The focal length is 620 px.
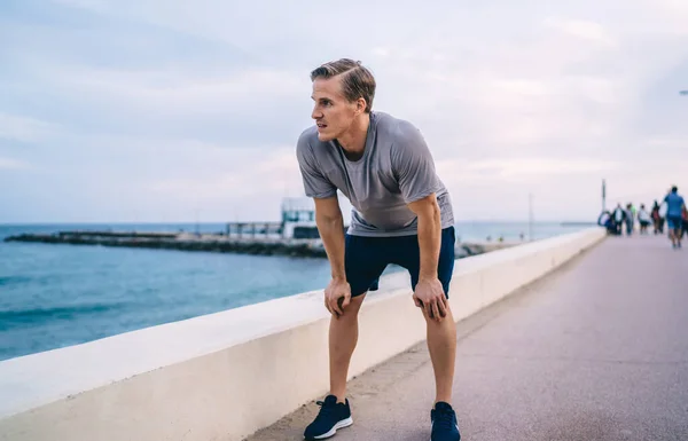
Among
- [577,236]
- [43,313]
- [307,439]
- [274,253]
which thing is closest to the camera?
[307,439]

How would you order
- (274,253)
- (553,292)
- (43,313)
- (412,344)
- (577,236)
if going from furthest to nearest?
(274,253) > (43,313) > (577,236) > (553,292) > (412,344)

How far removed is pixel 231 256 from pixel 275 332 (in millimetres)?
63162

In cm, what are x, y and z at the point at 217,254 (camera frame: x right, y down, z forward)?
(-1377, 374, 6719)

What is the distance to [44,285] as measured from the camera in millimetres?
39562

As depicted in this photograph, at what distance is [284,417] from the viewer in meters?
3.03

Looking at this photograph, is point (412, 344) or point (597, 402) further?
point (412, 344)

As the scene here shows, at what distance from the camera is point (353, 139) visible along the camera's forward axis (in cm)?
262

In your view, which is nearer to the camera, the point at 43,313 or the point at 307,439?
the point at 307,439

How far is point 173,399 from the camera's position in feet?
7.61

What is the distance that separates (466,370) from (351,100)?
228 cm

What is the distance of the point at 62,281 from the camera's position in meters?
42.4

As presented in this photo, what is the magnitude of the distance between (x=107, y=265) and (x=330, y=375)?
57262 mm

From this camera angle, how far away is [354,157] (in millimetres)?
2699

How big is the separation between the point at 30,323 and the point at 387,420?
83.2ft

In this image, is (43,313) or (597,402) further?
(43,313)

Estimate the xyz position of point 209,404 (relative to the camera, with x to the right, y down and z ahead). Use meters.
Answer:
(-0.55, 0.75, 2.51)

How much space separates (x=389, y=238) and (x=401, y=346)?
1790 mm

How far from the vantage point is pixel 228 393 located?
2629mm

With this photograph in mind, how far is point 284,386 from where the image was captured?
3.04 meters

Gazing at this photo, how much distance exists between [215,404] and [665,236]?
96.1 feet

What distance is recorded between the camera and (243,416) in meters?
2.73

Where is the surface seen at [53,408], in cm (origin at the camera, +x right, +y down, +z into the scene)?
(-86, 56, 183)
